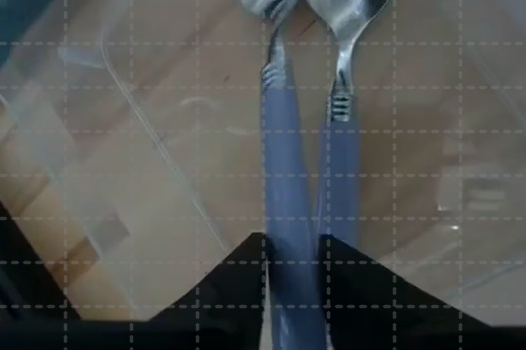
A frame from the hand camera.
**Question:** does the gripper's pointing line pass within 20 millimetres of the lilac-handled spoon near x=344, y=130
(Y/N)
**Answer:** N

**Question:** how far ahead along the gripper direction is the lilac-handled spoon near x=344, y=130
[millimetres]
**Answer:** For the fingertips to be even with the lilac-handled spoon near x=344, y=130, the arm must advance 28 millimetres.

